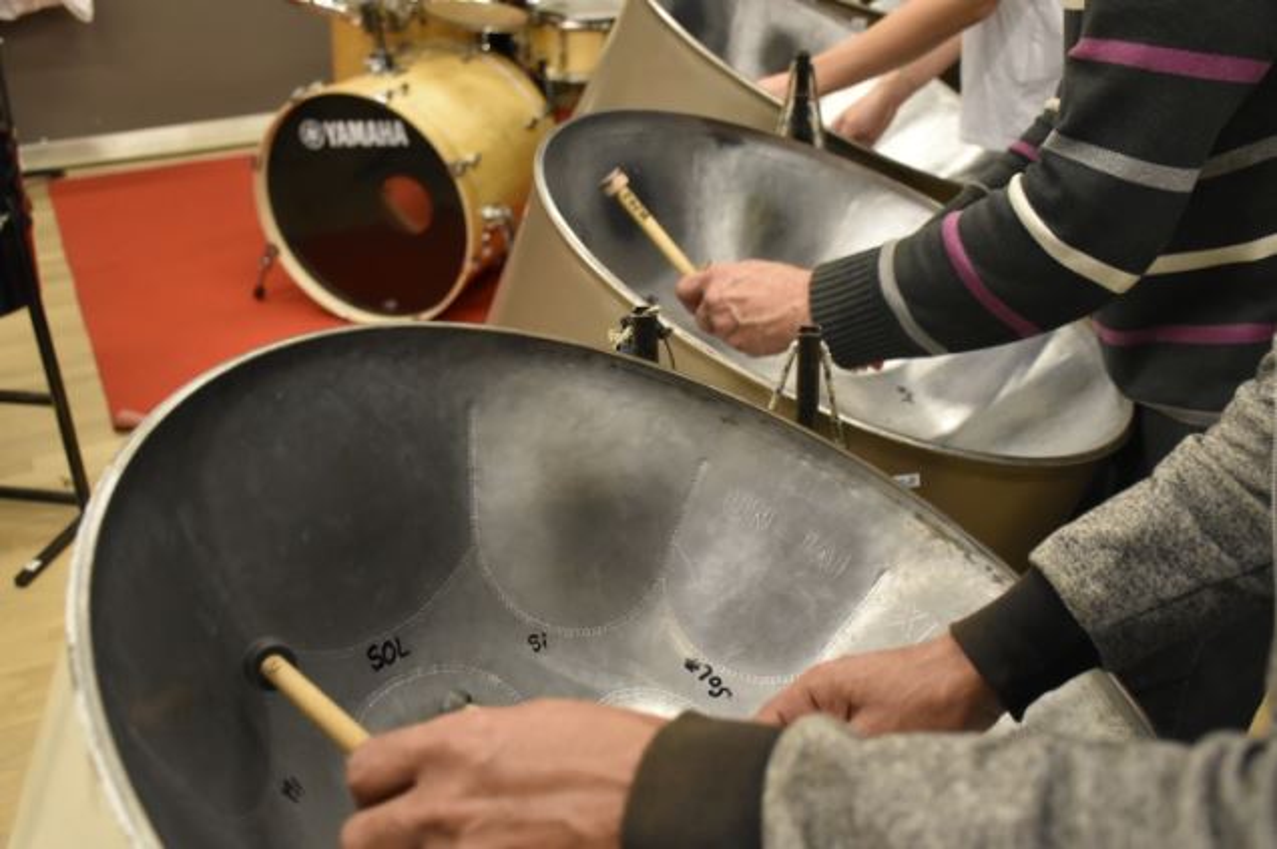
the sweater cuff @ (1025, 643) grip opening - 0.085 m.
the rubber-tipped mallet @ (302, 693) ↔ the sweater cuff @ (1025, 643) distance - 0.403 m.
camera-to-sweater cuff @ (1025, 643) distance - 1.132 m.
